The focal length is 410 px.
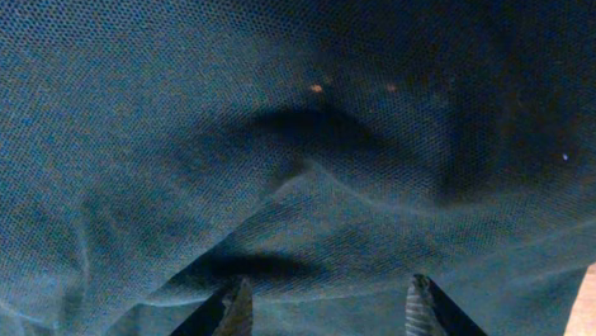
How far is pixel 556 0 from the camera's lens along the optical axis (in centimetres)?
10.3

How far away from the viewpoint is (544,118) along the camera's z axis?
0.12m

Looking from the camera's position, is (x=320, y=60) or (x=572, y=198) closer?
(x=320, y=60)

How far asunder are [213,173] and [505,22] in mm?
92

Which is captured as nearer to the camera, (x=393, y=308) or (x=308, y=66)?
(x=308, y=66)

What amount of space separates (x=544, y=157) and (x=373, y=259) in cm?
6.7

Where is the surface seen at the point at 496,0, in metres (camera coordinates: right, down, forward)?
(0.053, -0.045, 0.104)

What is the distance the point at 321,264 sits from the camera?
0.15 metres

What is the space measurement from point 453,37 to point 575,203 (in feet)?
0.23

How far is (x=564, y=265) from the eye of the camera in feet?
0.51

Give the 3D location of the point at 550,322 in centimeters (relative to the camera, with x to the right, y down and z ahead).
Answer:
(11.3, 6.9, 17.6)

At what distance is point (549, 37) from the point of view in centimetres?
10.8

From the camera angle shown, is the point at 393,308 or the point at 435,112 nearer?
the point at 435,112

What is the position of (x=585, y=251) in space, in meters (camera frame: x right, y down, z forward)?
(0.111, 0.032, 0.151)

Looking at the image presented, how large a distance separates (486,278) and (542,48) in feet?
0.31

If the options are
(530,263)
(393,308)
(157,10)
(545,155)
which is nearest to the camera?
(157,10)

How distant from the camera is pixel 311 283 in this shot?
6.08 inches

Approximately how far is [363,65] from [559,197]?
0.08 m

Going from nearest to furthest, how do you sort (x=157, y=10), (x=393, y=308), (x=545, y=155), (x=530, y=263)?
(x=157, y=10), (x=545, y=155), (x=530, y=263), (x=393, y=308)

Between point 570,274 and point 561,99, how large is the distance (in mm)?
86

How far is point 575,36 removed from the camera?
107 millimetres

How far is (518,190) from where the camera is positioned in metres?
0.13

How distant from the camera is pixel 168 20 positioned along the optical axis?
3.89 inches
